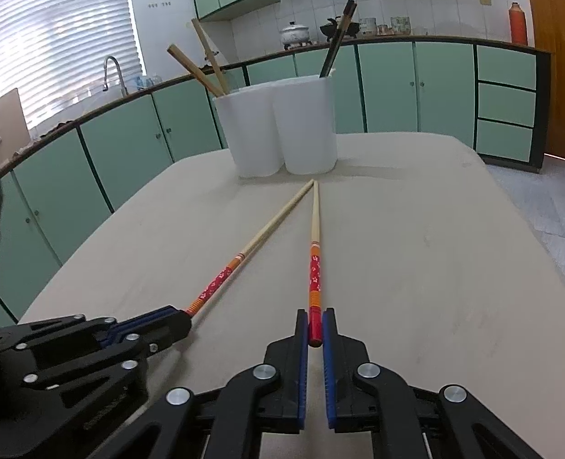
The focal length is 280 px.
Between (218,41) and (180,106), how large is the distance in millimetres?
1275

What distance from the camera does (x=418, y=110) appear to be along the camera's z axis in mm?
1449

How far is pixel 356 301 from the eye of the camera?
0.543 ft

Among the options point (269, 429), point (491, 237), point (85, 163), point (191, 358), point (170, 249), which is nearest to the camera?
point (269, 429)

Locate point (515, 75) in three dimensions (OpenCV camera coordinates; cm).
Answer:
(122.2, -88.6, 94.5)

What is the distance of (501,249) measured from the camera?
0.16m

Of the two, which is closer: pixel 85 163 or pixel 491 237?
pixel 491 237

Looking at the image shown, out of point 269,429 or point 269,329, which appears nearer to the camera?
point 269,429

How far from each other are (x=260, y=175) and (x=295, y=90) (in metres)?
0.13

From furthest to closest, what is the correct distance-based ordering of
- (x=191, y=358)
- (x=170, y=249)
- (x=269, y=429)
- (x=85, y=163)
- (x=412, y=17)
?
(x=412, y=17)
(x=85, y=163)
(x=170, y=249)
(x=191, y=358)
(x=269, y=429)

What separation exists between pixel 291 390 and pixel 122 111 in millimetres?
1679

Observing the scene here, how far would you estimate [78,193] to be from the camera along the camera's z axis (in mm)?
1199

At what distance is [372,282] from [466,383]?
0.09 m

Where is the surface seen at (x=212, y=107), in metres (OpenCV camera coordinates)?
(-0.512, -0.868, 1.824)

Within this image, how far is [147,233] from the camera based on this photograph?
12.62 inches

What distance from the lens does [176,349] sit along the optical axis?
164 mm

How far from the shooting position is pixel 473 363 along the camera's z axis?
0.11 meters

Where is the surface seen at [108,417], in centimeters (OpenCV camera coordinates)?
(-6.7, 6.6, 7.0)

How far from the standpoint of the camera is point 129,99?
1.30 meters

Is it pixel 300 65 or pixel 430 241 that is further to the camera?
pixel 300 65

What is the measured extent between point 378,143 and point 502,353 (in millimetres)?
360

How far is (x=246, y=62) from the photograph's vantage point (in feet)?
6.31

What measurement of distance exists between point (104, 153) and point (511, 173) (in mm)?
2303
